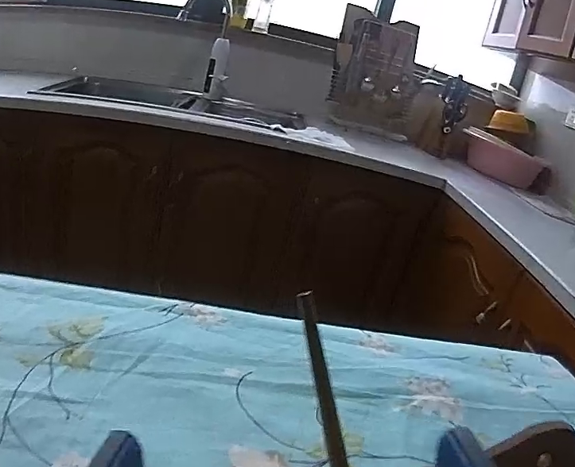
Find the depth of the spot at 397,309. Give it in centimeters. 112.6
Find the depth of the spot at 453,466. Give it in centimeters. 9.0
Find the depth of the spot at 353,183. Give it in centimeters. 103.1
Find the depth of the spot at 335,98. Give it in centimeters. 141.0
Find the depth of the spot at 460,147. Give it in centimeters. 143.3
Find the depth of the spot at 96,406. Give it in centimeters. 24.9
What distance is the spot at 368,94 from the camera at (centimeters)? 142.3
What's the 3D distance the spot at 96,406 to the spot at 397,309 (centimeters)? 95.1
